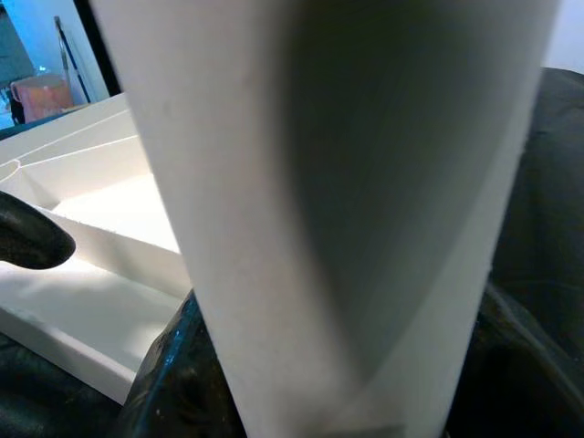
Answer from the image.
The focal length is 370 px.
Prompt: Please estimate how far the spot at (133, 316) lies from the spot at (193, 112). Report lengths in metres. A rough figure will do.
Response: 0.16 m

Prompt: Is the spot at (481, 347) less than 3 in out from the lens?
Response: yes

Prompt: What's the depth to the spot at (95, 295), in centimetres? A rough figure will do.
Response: 19 cm

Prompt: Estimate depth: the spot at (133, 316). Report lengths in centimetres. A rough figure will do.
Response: 18 cm

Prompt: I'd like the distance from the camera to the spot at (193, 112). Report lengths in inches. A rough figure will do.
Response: 2 in

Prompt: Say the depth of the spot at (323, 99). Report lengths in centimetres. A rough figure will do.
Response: 4 cm

